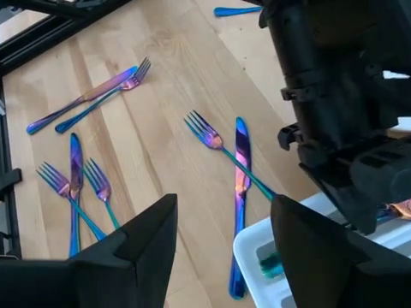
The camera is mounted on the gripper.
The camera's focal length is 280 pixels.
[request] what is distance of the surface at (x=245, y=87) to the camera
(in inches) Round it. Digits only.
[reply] 16
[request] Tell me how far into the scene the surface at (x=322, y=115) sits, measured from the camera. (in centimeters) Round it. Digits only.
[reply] 21
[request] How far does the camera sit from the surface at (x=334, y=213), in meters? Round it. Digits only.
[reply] 0.30
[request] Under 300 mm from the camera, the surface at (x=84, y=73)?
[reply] No
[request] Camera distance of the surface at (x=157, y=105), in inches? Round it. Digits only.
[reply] 17
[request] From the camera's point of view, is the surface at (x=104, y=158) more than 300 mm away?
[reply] Yes
